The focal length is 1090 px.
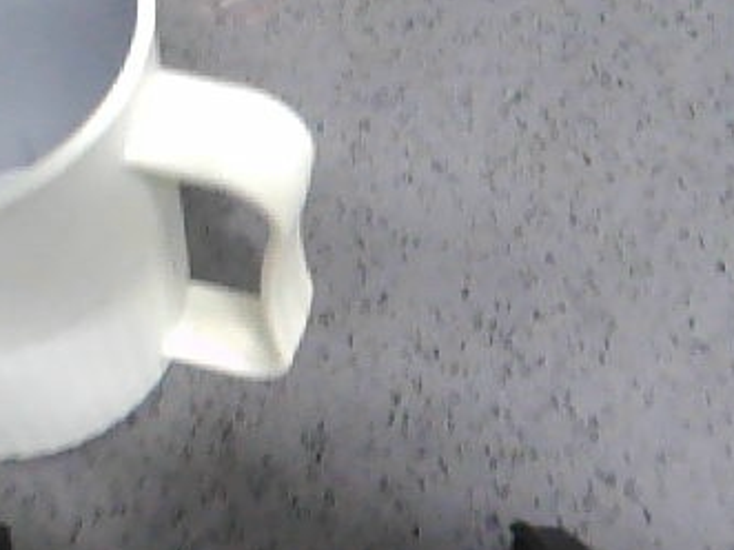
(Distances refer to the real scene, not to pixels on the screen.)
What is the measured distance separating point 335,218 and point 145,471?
77 millimetres

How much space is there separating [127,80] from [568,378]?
0.412ft

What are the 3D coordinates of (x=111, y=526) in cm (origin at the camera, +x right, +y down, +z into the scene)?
(-5.3, 5.3, 22.3)

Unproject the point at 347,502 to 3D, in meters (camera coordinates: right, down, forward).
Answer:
(-0.004, 0.048, 0.228)

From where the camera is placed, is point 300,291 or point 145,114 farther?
point 300,291

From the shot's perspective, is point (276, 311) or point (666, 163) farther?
point (666, 163)

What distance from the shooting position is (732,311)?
0.851ft

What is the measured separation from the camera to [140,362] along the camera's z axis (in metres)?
0.224

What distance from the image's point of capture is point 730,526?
9.20 inches

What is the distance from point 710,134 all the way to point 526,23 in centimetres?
5.5

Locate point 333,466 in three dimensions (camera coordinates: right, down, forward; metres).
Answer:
(-0.007, 0.041, 0.232)

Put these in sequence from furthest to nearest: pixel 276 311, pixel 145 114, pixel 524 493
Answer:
1. pixel 524 493
2. pixel 276 311
3. pixel 145 114

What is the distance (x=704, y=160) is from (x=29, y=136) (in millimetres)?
162

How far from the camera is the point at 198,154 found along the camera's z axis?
0.174 meters

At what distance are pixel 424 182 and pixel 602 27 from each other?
6.9 cm

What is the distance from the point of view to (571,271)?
0.857ft

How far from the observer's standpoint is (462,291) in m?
0.256

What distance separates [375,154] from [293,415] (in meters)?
0.073

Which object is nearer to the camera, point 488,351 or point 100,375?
point 100,375

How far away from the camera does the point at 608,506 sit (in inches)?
9.17

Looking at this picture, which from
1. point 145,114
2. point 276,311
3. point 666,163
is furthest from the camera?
point 666,163

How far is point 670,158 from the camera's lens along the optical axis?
28.0cm

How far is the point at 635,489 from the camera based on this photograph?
0.773ft
